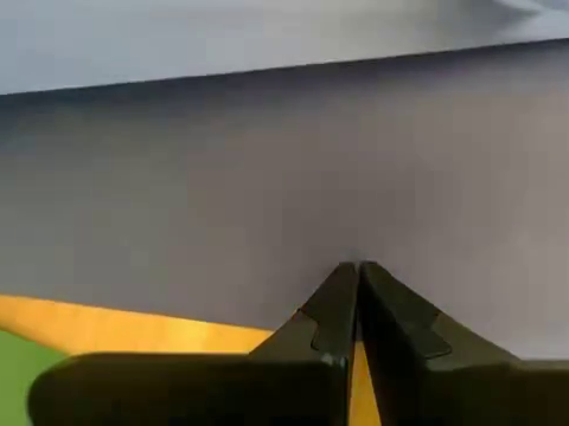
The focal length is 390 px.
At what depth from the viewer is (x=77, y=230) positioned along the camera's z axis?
0.105 m

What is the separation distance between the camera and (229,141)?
4.42 inches

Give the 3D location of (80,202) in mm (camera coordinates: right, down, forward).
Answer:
(-54, -3, 107)

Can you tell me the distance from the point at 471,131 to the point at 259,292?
7.8 cm

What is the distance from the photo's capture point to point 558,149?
0.107m

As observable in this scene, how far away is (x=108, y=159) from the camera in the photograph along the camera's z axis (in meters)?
0.112

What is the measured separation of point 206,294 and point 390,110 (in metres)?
0.074

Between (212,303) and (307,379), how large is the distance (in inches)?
2.61

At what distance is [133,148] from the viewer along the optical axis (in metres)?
0.113

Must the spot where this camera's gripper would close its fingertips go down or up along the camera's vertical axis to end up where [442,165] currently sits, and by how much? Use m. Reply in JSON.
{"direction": "up", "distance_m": 0.034}

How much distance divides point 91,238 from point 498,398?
3.88 inches

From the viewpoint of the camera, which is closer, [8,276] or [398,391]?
[398,391]

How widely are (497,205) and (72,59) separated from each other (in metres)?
0.128

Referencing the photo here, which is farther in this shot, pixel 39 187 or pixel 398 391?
pixel 39 187

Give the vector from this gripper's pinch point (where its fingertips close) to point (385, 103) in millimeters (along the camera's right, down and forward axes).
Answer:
(10, -54, 7)

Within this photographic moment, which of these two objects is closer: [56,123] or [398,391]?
[398,391]

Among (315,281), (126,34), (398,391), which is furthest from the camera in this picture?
(126,34)

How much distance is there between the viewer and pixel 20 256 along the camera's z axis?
103mm

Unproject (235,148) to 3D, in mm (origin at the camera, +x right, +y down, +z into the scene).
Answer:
(-14, -18, 111)

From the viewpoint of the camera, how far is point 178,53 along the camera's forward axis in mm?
117

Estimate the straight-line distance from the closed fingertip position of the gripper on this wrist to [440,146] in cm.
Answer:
4.7

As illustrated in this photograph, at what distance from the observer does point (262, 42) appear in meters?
0.119

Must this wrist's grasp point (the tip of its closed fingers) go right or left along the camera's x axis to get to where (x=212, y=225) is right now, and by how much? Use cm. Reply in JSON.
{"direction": "left", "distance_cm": 4.0}

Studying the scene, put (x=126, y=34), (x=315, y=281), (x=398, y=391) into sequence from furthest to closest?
(x=126, y=34)
(x=315, y=281)
(x=398, y=391)

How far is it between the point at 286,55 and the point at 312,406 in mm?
106

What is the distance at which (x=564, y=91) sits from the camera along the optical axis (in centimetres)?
11.4

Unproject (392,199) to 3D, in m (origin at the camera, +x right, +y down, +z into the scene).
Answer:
(0.030, -0.004, 0.104)
